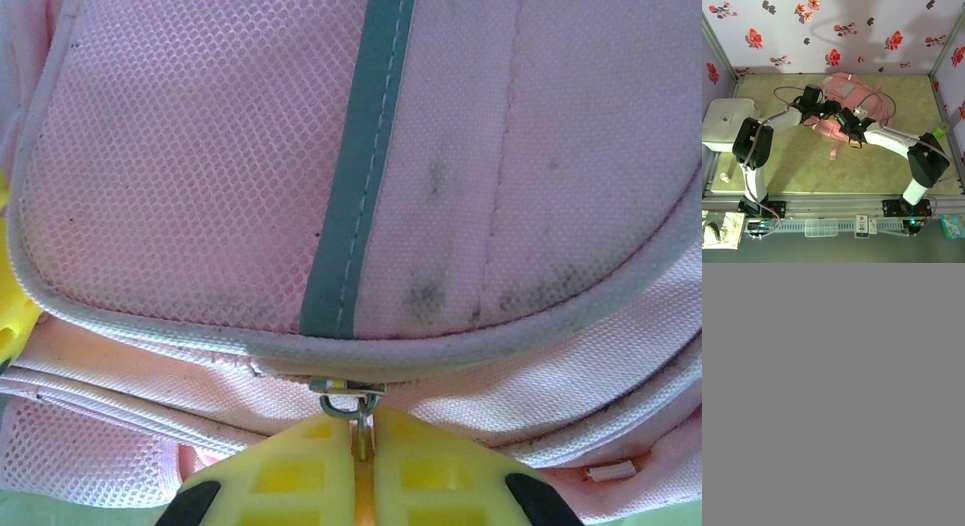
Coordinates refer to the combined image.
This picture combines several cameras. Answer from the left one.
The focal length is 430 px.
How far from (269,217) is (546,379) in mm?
76

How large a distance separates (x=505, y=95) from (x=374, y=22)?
0.101 feet

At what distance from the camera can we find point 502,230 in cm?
8.2

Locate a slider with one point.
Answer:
(348, 386)

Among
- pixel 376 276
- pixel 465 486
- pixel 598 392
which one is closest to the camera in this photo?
pixel 465 486

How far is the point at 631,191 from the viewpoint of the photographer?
0.080 m

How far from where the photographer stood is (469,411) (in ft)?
0.353

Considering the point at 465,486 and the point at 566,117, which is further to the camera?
the point at 566,117

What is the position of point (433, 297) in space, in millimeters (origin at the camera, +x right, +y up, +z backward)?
(15, -6, -80)

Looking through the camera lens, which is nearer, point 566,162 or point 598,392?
point 566,162

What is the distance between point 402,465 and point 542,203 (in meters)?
0.054

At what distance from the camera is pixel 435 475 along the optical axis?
7.1 cm

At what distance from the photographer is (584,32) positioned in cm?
8.6

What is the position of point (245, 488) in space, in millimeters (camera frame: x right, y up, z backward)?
(-16, -33, -62)

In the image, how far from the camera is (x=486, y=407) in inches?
4.19

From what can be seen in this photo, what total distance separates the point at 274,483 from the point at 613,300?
0.066 meters

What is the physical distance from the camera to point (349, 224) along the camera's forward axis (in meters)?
0.084

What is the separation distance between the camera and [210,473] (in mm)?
66
